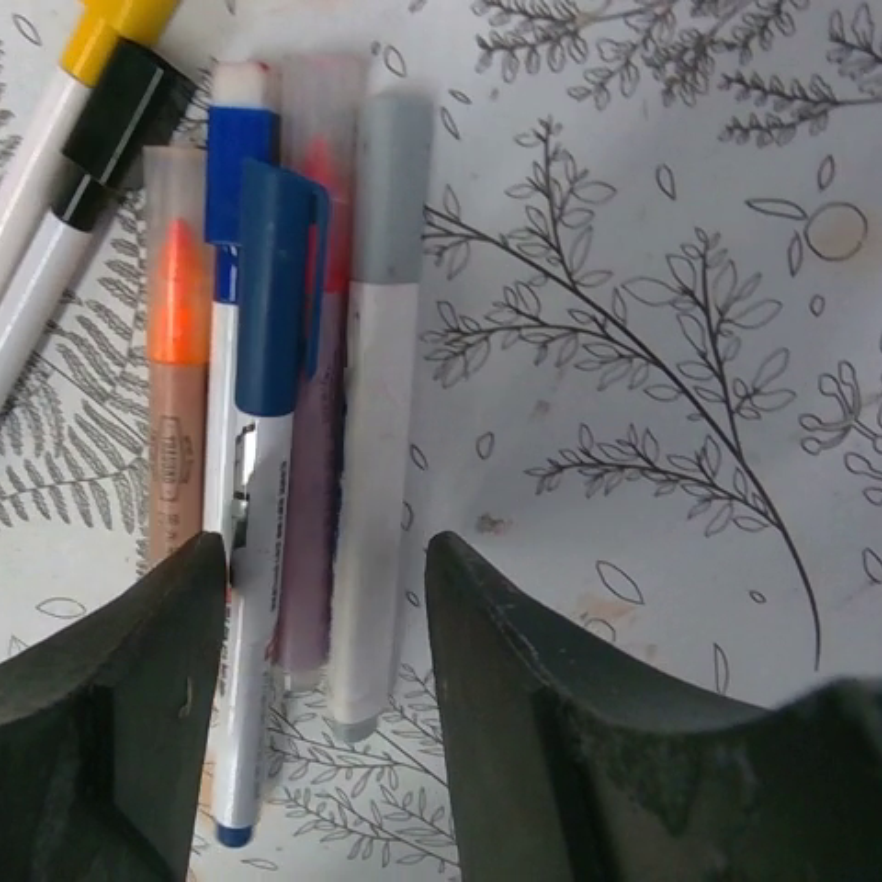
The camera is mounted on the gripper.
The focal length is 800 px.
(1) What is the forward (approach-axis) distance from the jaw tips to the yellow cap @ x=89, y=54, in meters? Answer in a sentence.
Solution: The approach-axis offset between the TCP and the yellow cap @ x=89, y=54 is 0.060 meters.
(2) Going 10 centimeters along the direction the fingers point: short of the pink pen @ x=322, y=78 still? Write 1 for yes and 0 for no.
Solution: 0
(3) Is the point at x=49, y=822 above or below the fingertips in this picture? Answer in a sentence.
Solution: The point at x=49, y=822 appears below the fingertips in the picture.
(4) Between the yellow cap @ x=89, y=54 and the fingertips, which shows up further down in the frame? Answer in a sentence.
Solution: In the frame, the fingertips appear further down.
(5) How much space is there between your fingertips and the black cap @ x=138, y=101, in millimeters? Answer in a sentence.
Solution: The straight-line distance between the gripper tips and the black cap @ x=138, y=101 is 86 millimeters.
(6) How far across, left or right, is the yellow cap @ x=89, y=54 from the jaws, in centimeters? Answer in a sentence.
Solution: I need to move sideways to line up with the yellow cap @ x=89, y=54, and the move is 4.1 centimeters left.
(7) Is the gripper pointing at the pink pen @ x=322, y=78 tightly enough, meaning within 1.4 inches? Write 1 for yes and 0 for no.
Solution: 0
